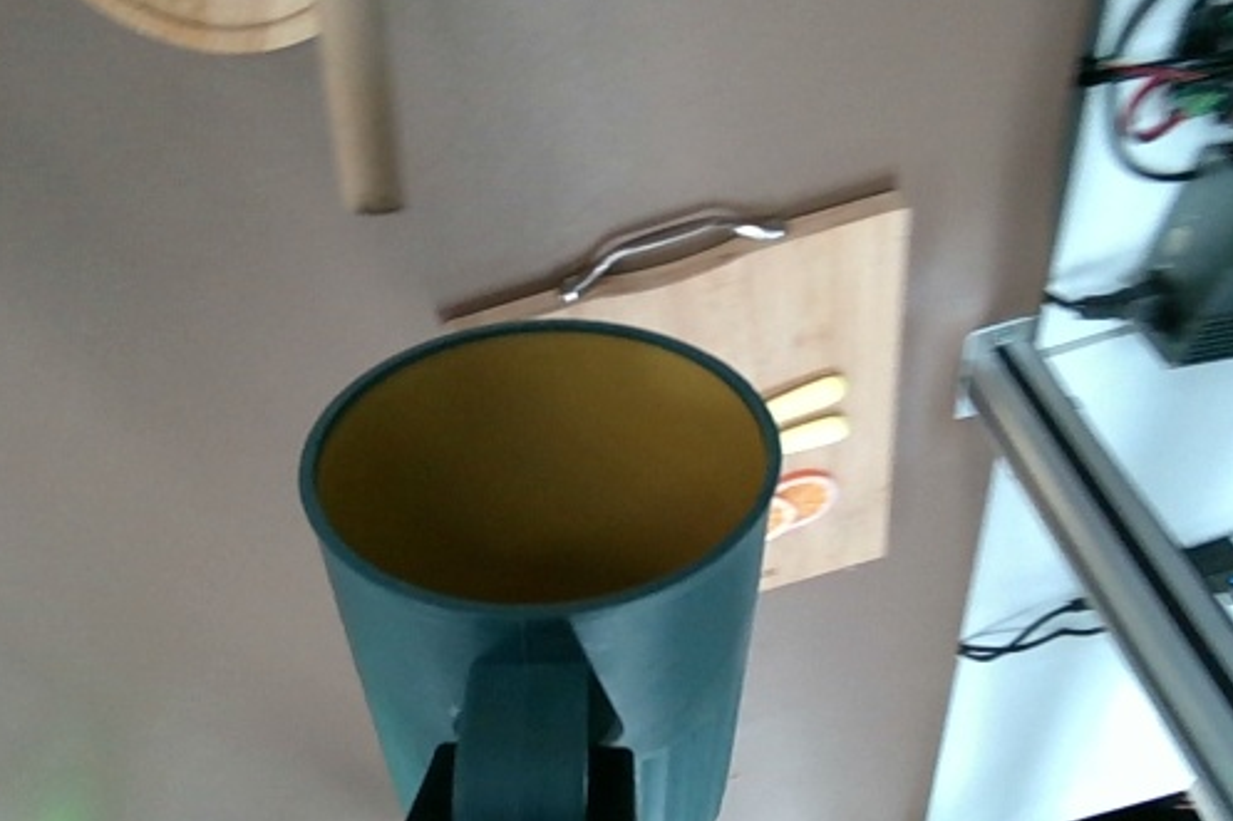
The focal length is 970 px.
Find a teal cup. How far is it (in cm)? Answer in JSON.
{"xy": [537, 499], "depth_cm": 21.5}
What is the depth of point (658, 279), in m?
0.482
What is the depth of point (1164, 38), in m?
0.455
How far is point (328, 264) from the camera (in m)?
0.452
